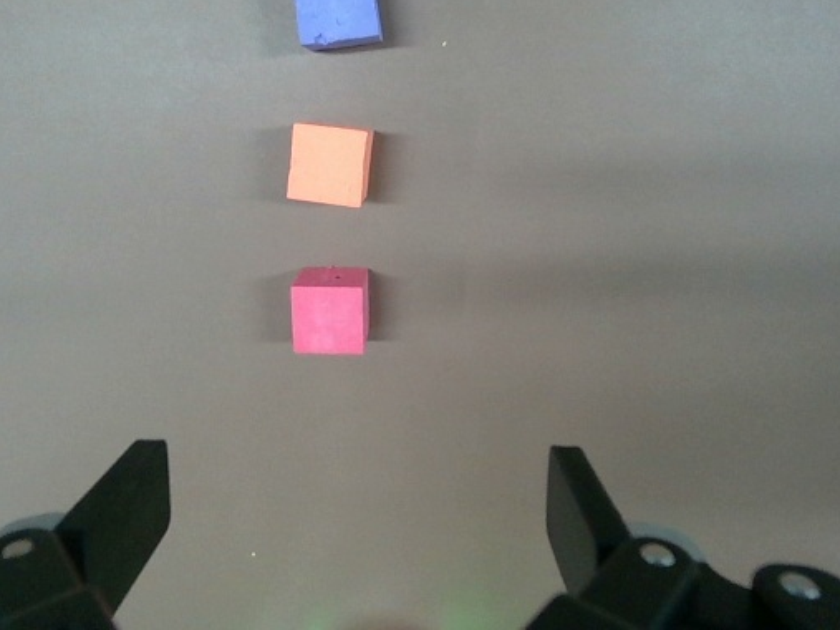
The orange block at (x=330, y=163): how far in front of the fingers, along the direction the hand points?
Approx. 34.8 cm
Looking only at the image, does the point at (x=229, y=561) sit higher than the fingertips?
No
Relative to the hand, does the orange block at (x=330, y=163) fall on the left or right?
Left
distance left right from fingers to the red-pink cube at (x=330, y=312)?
Left 4.8 cm
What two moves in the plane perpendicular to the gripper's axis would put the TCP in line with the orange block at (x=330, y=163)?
Left 4.4 cm, up 9.1 cm
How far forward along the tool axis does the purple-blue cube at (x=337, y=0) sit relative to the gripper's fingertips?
Approx. 33.8 cm
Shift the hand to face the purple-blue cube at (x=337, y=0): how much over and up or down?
Left 3.7 cm, up 21.3 cm
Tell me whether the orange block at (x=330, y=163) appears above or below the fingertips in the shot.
Above
